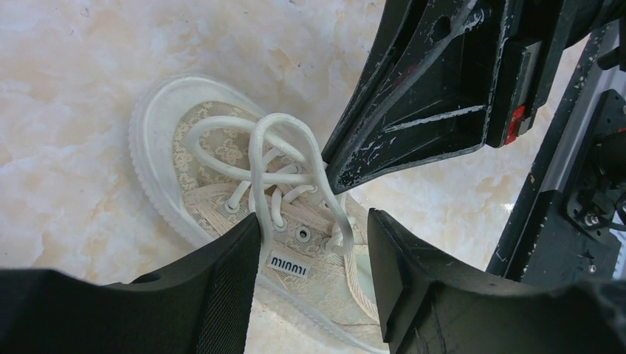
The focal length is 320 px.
Q1. Verify: the surface at (480,104) has smaller depth from the camera than the surface at (74,123). Answer yes or no.
A1. yes

Q2. The surface at (480,184) further away than the surface at (430,148)? Answer yes or no.
A2. yes

Q3. Taking 70 millimeters as the threshold, is the surface at (66,281) beyond it from the camera? Answer yes or no.
A3. no

Q4. How much distance separates the camera from the surface at (187,76)? Reply in plain English.
A4. Close to 195 millimeters.

Q5. Estimate how far the surface at (430,148) lies from the surface at (480,184) in the physical scene. Reply in plain English.
A5. Around 201 millimeters, point to point.

Q6. How far would I have to move to get from the surface at (74,123) to the surface at (66,281) in a straight line? Reply in plain English.
A6. Roughly 229 millimeters.

Q7. The surface at (502,222) — depth? Reply in plain English.
A7. About 330 millimeters.

